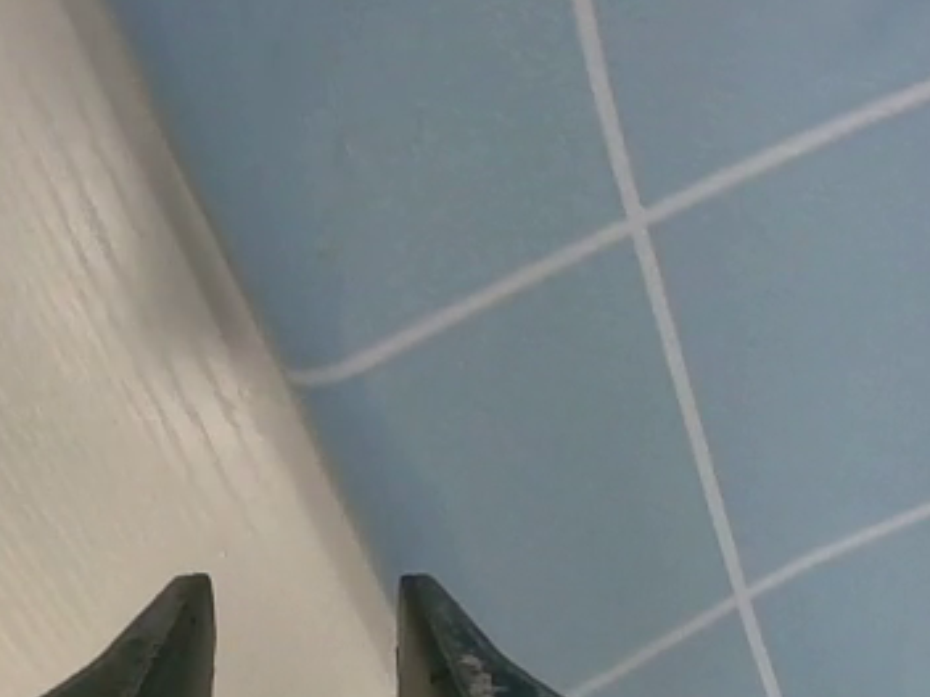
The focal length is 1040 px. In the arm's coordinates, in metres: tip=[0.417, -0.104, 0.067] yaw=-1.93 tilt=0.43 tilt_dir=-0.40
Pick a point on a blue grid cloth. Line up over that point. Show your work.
Blue grid cloth: pixel (667, 183)
Going straight down, the gripper lands at: (298, 445)
Gap right in the image ≈ 0.063 m
Gap up in the image ≈ 0.048 m
Image right, in the arm's axes = (cos(yaw), sin(yaw)) = (cos(-1.93), sin(-1.93)) = (-0.352, -0.936)
Image up, in the arm's axes = (-sin(yaw), cos(yaw)) = (0.936, -0.352)
Move = gap right * image right + gap up * image up = 0.063 * (-0.352, -0.936) + 0.048 * (0.936, -0.352) = (0.023, -0.076) m
New position = tip + move = (0.417, -0.104) + (0.023, -0.076) = (0.440, -0.180) m
Distance to move = sqrt(0.023^2 + (-0.076)^2) = 0.079 m
Already lined up (within 0.02 m)? 0.079 >= 0.02, so no
